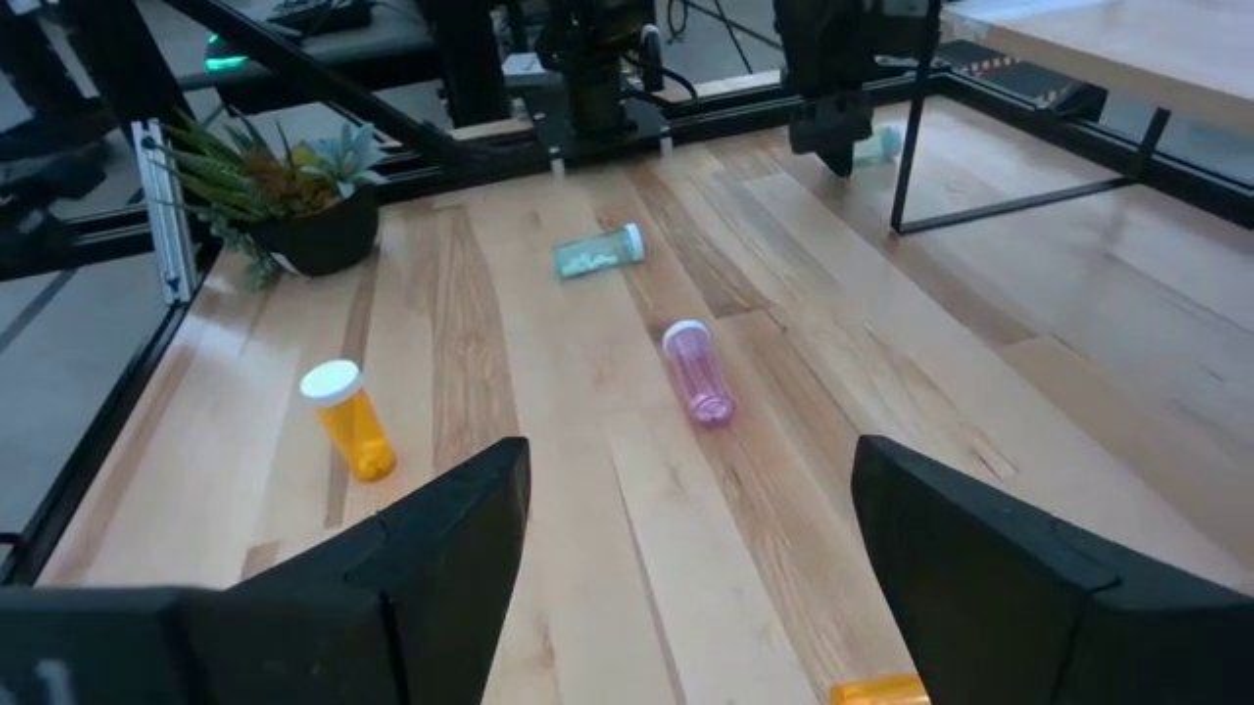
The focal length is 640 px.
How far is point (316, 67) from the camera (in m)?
0.525
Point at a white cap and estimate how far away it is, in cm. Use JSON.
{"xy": [334, 380], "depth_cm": 29.1}
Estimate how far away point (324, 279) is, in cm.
49.6
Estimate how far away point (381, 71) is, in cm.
87.7
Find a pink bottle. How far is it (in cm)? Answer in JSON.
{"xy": [686, 341], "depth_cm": 35.7}
